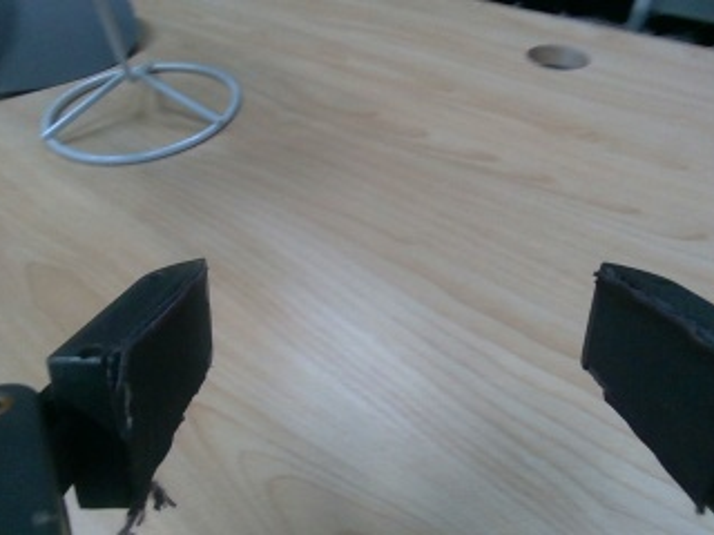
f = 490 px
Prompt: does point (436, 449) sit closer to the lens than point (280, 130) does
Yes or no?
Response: yes

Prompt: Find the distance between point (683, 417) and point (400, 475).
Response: 115 mm

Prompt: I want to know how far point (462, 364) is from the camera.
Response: 202 mm

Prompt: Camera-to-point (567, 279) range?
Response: 233 mm

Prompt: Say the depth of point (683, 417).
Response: 73 mm

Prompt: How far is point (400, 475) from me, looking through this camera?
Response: 171 mm

